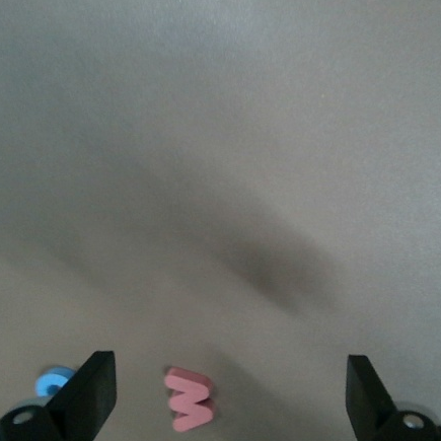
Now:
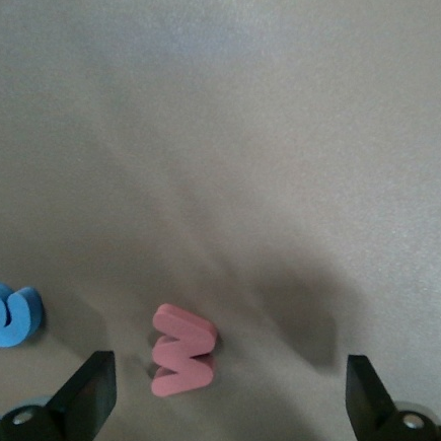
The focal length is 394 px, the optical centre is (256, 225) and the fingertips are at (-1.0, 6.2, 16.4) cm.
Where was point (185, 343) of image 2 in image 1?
[189, 394]
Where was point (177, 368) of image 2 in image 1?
[187, 411]
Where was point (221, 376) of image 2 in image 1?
[220, 412]
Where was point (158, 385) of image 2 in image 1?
[176, 424]
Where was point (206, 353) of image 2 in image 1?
[205, 399]
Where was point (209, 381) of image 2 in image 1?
[211, 418]
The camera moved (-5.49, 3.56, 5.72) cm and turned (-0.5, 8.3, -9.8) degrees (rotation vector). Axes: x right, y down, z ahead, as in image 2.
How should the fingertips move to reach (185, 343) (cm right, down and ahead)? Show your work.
In image 1: (189, 394)
Lens distortion: small
With the camera's turn undone = (189, 394) rotated by (0.5, -8.3, 9.8) degrees = (100, 378)
Disparity in x = 100 − 185 = -85 px
Pixels from centre = 100 − 256 = -156 px
Depth = (focal length × move right − pixels from centre × move ahead) / disparity = (394 × (-5.49) − (-156) × 5.72) / (-85) = (-2163.06 − (-892.32)) / (-85) = -1270.74 / (-85) = 14.9 cm
Right of the camera = (x − centre x) × depth / focal length = (185 − 256) × 14.9 / 394 = -2.7 cm
Down from the camera = (y − centre y) × depth / focal length = (343 − 225) × 14.9 / 394 = 4.5 cm
From the fingertips = (right, down, depth) − fingertips = (-2.7, 4.5, 14.9) − (-1.0, 6.2, 16.4) = (-1.7, -1.7, -1.5) cm
Between the fingers? no
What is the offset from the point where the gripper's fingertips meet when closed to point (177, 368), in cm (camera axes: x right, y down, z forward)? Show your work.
In image 1: (187, 411)
Lens distortion: small
With the camera's turn undone = (187, 411) rotated by (0.5, -8.3, 9.8) degrees = (95, 395)
Disparity in x = 95 − 177 = -82 px
Pixels from centre = 95 − 256 = -161 px
Depth = (focal length × move right − pixels from centre × move ahead) / disparity = (394 × (-5.49) − (-161) × 5.72) / (-82) = (-2163.06 − (-920.92)) / (-82) = -1242.14 / (-82) = 15.1 cm
Right of the camera = (x − centre x) × depth / focal length = (177 − 256) × 15.1 / 394 = -3.0 cm
Down from the camera = (y − centre y) × depth / focal length = (368 − 225) × 15.1 / 394 = 5.5 cm
From the fingertips = (right, down, depth) − fingertips = (-3.0, 5.5, 15.1) − (-1.0, 6.2, 16.4) = (-2.0, -0.7, -1.3) cm
Between the fingers? yes
